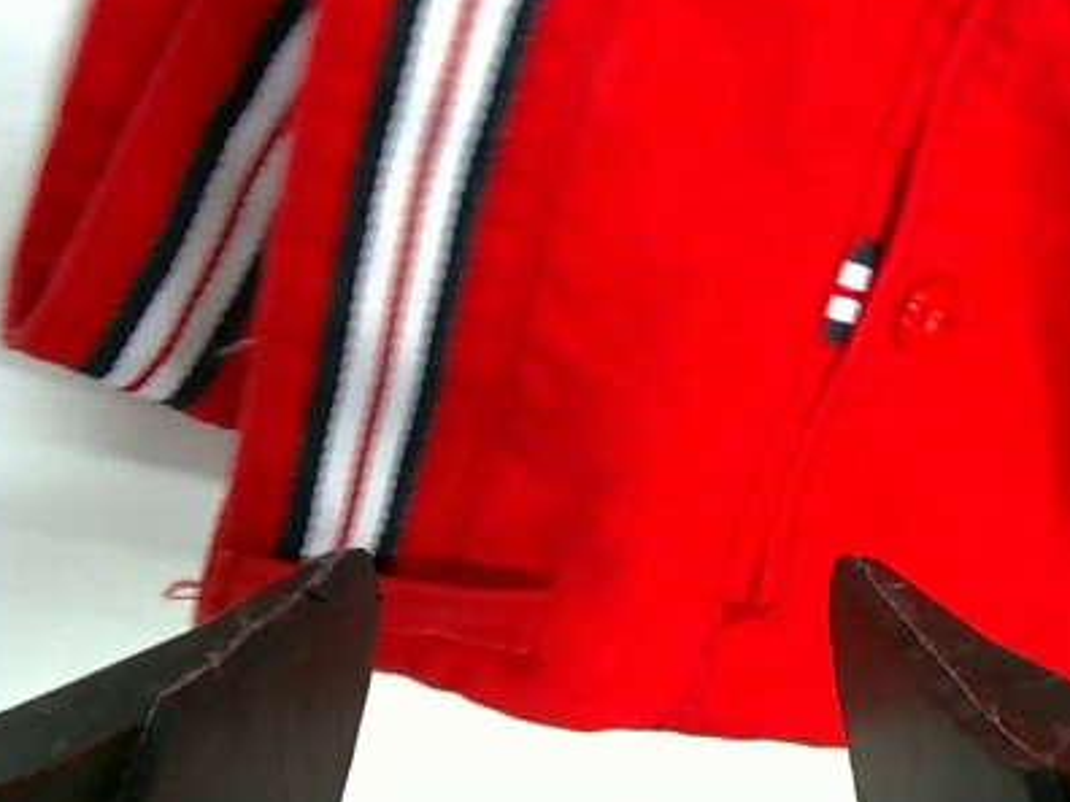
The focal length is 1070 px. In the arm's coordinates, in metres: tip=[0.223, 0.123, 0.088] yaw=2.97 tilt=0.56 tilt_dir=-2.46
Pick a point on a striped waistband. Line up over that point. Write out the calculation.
Striped waistband: at (428, 128)
Spot straight below the gripper: (520, 462)
Error right in the image ≈ -0.011 m
Error up in the image ≈ 0.058 m
Image right, in the arm's axes = (cos(yaw), sin(yaw)) = (cos(2.97), sin(2.97)) = (-0.985, 0.171)
Image up, in the arm's axes = (-sin(yaw), cos(yaw)) = (-0.171, -0.985)
Move = error right * image right + error up * image up = -0.011 * (-0.985, 0.171) + 0.058 * (-0.171, -0.985) = (0.001, -0.059) m
New position = tip + move = (0.223, 0.123) + (0.001, -0.059) = (0.224, 0.064) m
Distance to move = sqrt(0.001^2 + (-0.059)^2) = 0.059 m
Lined up before moving (within 0.02 m)? 0.059 >= 0.02, so no
